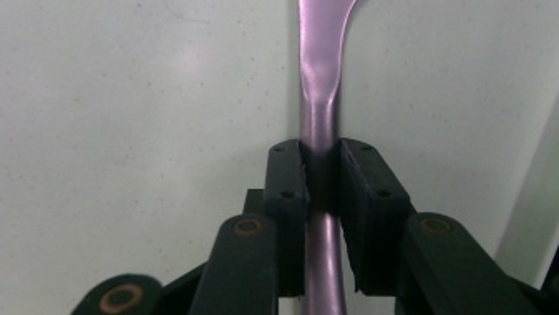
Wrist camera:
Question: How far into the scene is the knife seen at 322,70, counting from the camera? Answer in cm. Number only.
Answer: 8.8

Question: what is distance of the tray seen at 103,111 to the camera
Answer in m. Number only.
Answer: 0.104

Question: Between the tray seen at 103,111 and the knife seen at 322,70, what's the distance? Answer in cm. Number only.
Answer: 6.4

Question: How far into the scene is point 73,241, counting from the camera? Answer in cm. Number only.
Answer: 11.1

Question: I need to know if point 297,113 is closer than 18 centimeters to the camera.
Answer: yep

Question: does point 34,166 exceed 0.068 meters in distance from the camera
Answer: yep

